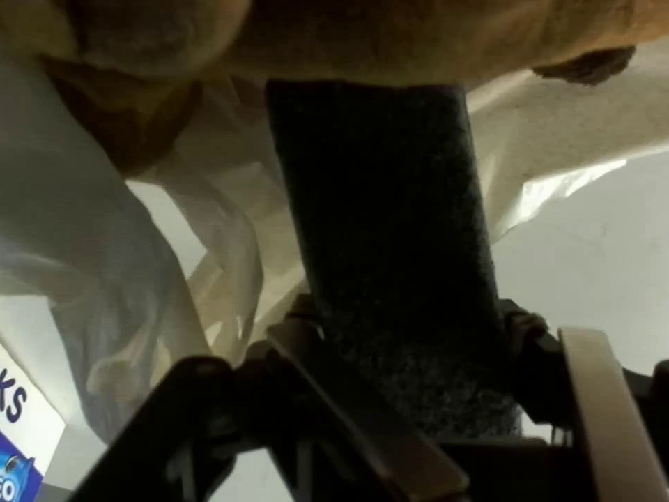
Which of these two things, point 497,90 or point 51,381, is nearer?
point 497,90

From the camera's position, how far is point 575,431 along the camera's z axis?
0.093 metres

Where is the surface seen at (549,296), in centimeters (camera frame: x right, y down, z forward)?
(9.8, 2.1, 23.9)

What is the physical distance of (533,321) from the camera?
0.148 metres

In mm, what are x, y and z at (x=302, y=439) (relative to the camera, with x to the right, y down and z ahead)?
(-7, 38, 102)

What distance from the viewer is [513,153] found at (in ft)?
0.625

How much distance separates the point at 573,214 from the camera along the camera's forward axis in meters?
0.209

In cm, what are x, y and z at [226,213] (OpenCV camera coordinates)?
(-3.5, -1.2, 16.2)

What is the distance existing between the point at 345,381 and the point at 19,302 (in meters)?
0.242

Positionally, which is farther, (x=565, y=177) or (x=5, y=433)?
(x=5, y=433)

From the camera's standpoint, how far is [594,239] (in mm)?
216

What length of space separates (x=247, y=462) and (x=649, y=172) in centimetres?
31.3

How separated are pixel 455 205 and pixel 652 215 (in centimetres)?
12.0

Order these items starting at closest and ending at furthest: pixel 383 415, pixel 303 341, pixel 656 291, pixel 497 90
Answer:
pixel 383 415 → pixel 303 341 → pixel 497 90 → pixel 656 291

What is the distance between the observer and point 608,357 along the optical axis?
0.396 feet

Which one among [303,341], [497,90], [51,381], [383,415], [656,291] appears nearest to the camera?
[383,415]

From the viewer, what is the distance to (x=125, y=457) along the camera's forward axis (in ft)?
0.277

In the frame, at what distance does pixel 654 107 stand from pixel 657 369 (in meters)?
0.099

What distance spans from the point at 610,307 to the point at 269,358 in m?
0.185

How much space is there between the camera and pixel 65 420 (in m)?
0.359

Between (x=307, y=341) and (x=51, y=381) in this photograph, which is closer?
(x=307, y=341)

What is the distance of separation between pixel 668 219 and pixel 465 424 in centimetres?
13.0

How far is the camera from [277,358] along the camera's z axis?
120 millimetres
